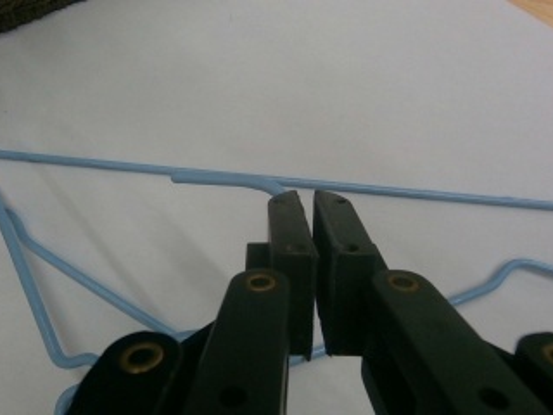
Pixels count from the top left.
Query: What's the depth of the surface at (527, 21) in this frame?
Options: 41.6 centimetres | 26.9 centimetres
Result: 26.9 centimetres
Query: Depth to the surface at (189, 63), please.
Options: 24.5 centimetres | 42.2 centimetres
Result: 24.5 centimetres
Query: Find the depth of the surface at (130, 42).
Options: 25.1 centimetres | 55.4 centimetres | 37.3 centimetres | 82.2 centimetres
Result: 25.1 centimetres
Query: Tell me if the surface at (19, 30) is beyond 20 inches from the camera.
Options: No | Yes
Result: No
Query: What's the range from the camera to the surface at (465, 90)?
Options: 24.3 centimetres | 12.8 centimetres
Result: 24.3 centimetres
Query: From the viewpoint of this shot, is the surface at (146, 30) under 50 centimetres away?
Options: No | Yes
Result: Yes
